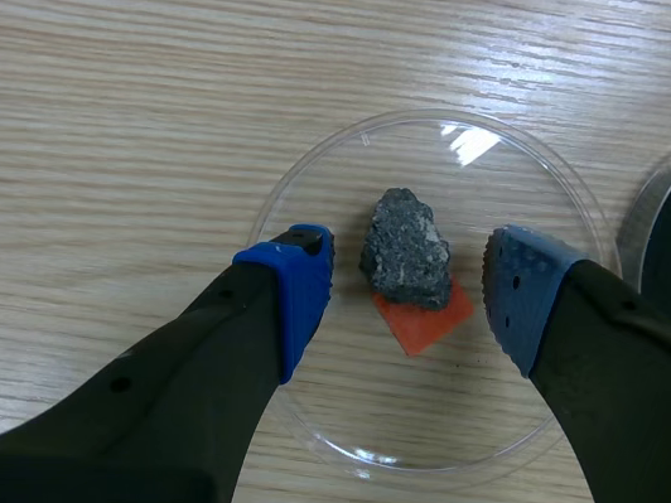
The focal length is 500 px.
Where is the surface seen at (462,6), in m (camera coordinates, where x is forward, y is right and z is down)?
(0.127, 0.033, -0.064)

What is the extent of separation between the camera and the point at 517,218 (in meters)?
0.130

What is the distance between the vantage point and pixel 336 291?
5.17 inches

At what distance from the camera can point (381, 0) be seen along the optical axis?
0.127 m

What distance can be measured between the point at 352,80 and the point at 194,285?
6.8 centimetres

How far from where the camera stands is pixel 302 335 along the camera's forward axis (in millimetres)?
126

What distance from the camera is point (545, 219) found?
13.0cm

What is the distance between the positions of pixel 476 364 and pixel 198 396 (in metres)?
0.080

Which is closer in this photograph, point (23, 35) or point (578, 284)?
point (578, 284)

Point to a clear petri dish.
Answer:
[326, 175]

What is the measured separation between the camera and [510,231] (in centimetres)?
12.6

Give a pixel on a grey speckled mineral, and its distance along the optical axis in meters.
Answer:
(409, 248), 0.109 meters

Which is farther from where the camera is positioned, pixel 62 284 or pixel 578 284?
pixel 62 284

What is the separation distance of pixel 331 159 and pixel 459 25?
0.160ft

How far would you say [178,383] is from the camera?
75 mm

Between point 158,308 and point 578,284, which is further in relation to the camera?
point 158,308

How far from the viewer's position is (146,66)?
0.419 feet

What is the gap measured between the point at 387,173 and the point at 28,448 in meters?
0.096

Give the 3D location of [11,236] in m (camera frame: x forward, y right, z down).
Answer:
(0.130, -0.084, -0.004)
